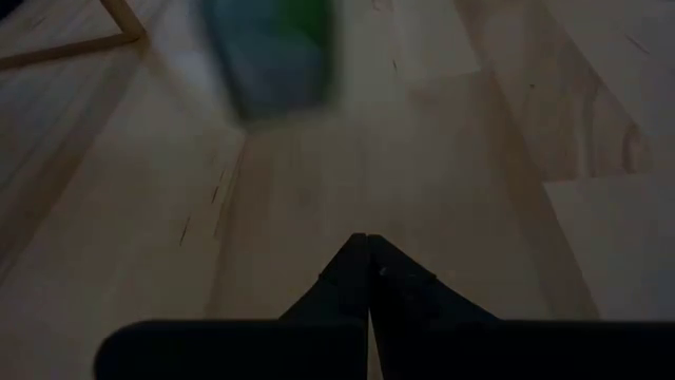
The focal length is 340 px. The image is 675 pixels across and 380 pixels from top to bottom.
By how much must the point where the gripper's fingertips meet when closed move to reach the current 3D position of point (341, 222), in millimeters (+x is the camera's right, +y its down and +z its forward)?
(-10, -7, 40)

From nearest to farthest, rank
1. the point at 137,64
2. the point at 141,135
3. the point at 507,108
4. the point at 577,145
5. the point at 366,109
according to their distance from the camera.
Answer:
the point at 577,145, the point at 507,108, the point at 366,109, the point at 141,135, the point at 137,64

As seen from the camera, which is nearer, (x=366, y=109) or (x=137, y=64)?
(x=366, y=109)

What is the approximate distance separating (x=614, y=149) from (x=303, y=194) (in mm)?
137

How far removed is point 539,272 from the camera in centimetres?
12.0

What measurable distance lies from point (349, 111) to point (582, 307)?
0.137 m

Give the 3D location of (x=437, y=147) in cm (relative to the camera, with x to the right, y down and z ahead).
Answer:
(4.6, -2.2, 16.3)

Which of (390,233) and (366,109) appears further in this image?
(366,109)

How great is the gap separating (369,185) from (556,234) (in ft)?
0.252

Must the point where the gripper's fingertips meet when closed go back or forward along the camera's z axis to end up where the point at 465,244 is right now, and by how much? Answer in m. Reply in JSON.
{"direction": "forward", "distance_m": 0.022}

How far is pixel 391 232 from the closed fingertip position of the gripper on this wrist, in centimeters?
3.4

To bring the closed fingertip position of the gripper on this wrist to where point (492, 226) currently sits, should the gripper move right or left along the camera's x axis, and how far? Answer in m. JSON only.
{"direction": "right", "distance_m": 0.050}

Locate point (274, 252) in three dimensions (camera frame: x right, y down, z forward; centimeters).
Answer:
(-2.8, 2.5, 14.7)

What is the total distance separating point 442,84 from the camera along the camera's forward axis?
18.9cm

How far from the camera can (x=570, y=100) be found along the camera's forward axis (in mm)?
164

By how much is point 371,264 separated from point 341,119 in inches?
4.71

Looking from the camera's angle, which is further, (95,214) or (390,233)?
(95,214)

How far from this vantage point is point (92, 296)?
6.00 inches

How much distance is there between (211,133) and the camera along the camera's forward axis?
0.671 feet

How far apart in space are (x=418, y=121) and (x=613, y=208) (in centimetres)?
9.0

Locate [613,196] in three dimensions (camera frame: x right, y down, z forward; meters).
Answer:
(0.106, 0.001, 0.131)

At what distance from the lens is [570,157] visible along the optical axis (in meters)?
0.145

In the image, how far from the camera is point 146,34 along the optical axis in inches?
12.34

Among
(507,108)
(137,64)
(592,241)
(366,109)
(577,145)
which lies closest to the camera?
(592,241)

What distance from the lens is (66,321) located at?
0.147 m

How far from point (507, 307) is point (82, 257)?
192mm

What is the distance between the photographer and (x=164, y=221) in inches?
6.71
